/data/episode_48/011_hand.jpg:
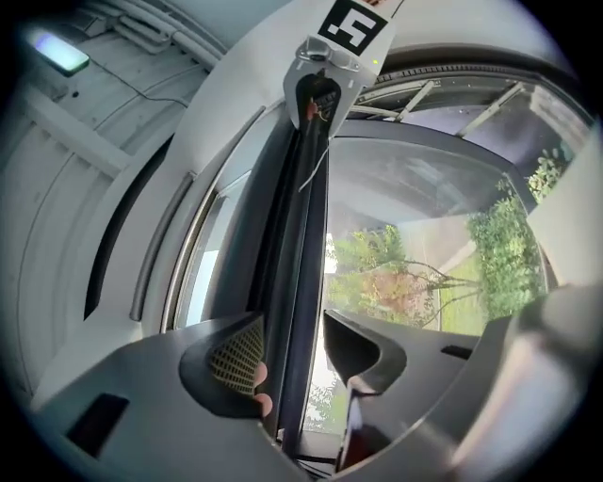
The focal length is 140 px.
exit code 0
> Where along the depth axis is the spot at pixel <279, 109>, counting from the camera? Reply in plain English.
The distance between the lens and the spot at pixel <279, 109> is 32.2 centimetres.
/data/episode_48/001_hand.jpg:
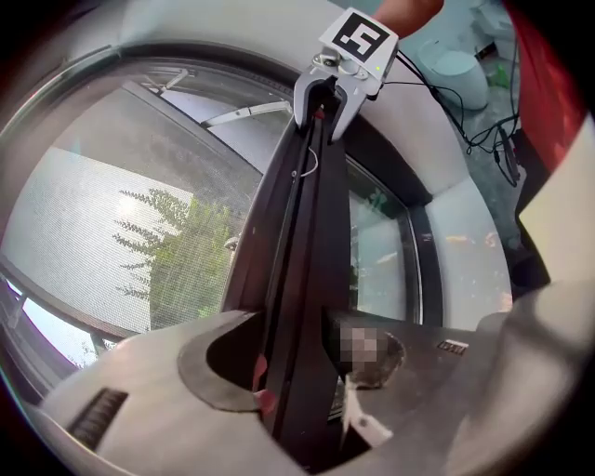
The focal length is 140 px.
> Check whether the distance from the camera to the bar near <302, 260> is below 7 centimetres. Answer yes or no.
No
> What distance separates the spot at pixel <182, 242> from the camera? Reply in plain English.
The spot at pixel <182, 242> is at a depth of 33.5 centimetres.
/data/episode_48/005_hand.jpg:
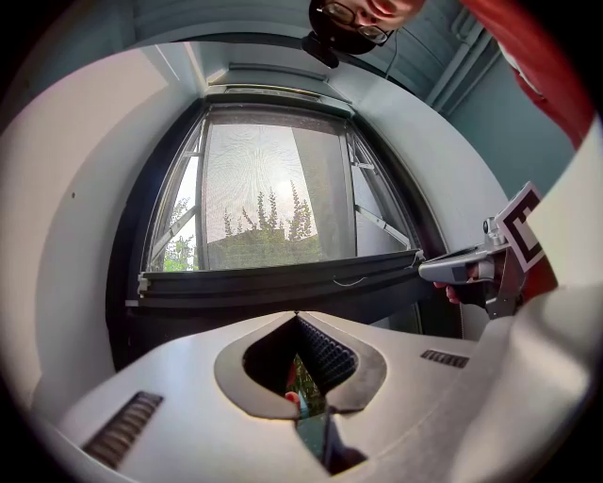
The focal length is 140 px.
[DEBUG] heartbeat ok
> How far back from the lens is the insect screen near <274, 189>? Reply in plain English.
The camera sees the insect screen near <274, 189> at a depth of 57.3 centimetres.
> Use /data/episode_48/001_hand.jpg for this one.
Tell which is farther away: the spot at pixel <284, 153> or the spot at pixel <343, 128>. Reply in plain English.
Comparing the spot at pixel <284, 153> with the spot at pixel <343, 128>, the object at greater depth is the spot at pixel <343, 128>.
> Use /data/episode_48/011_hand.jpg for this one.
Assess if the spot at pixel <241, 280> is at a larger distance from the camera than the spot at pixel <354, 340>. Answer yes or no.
Yes
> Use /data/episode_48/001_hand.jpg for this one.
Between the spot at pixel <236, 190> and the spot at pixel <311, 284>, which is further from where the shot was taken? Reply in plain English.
Between the spot at pixel <311, 284> and the spot at pixel <236, 190>, the greater distance from the camera belongs to the spot at pixel <236, 190>.
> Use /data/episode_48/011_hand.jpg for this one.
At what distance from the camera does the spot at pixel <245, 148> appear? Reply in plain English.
The estimated depth of the spot at pixel <245, 148> from the camera is 46.7 centimetres.
